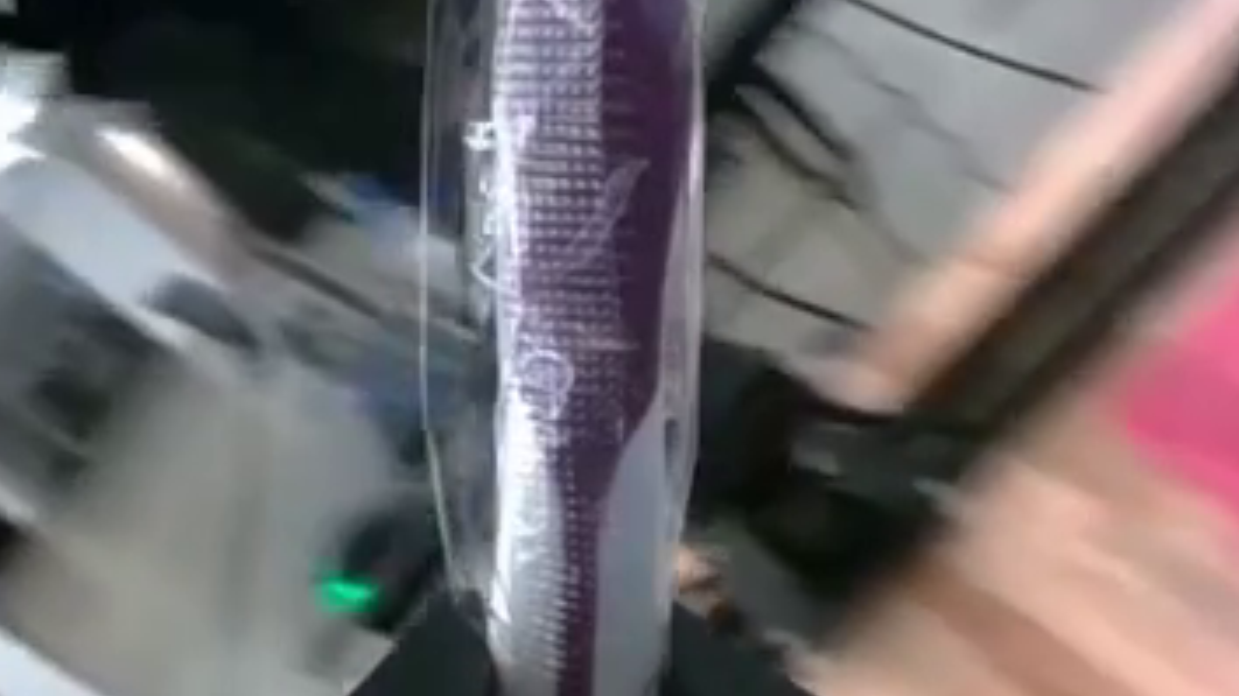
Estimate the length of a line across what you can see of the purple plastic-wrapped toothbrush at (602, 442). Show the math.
Real size ~ 1.5 cm
Endpoints: (495, 441), (684, 443)
Apparent size = sqrt((684 - 495)**2 + (443 - 441)**2) = 189 px
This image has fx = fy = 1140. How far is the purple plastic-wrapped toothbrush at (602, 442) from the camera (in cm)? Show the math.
Distance = focal length * real size / apparent size = 1140 * 1.5 / 189 = 9.0 cm
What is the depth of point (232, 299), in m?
4.879
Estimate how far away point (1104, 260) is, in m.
0.599
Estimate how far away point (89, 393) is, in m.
4.767
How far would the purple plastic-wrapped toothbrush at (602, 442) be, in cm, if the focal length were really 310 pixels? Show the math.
Distance = focal length * real size / apparent size = 310 * 1.5 / 189 = 2.5 cm
